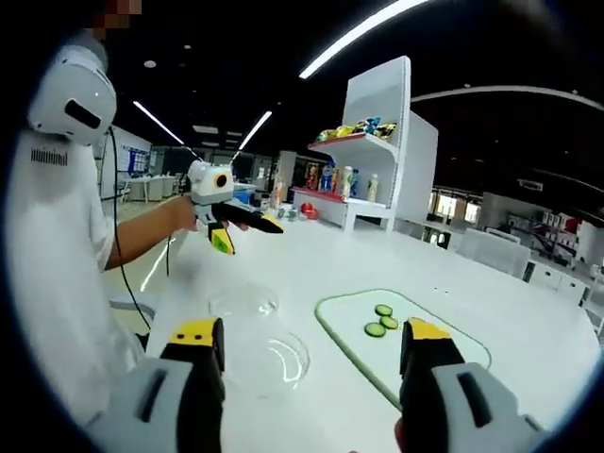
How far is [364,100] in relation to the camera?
4.493ft

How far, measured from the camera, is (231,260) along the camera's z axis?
449 millimetres

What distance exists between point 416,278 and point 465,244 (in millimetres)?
668

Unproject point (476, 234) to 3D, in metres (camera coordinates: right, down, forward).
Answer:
(0.878, 0.040, 0.822)

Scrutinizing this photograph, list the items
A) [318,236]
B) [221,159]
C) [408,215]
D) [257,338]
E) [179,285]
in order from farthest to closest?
1. [221,159]
2. [408,215]
3. [318,236]
4. [179,285]
5. [257,338]

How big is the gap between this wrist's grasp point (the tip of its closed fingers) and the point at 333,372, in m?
0.12

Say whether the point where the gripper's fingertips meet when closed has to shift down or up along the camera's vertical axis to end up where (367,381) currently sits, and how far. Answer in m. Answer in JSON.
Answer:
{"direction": "down", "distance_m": 0.121}

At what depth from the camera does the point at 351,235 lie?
0.94 m

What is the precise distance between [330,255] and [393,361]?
0.42 meters

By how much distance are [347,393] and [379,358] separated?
69 millimetres

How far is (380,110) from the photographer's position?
1.22 metres

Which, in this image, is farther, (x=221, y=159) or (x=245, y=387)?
(x=221, y=159)

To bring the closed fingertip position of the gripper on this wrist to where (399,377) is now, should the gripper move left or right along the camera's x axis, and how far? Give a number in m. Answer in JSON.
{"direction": "right", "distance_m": 0.089}

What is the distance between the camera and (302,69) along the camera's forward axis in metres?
2.26

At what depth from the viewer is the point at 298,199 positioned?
1487mm

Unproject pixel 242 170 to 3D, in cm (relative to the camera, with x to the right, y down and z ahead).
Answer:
(-237.9, -186.4, 602.6)

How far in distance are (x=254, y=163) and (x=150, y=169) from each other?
3.79 meters

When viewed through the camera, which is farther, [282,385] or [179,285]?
[179,285]

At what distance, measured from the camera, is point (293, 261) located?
20.01 inches

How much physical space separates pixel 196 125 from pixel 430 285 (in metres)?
6.89

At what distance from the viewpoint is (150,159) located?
472.2 cm

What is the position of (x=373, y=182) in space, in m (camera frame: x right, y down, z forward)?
(0.367, -0.280, 1.192)

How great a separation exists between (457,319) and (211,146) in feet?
23.39

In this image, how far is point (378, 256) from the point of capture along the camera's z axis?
66.3cm

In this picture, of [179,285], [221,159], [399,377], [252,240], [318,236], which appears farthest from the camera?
[221,159]

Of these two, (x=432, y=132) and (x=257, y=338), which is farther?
(x=432, y=132)

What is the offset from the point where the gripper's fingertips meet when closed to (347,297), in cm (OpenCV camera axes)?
(5.1, 7.8, 22.9)
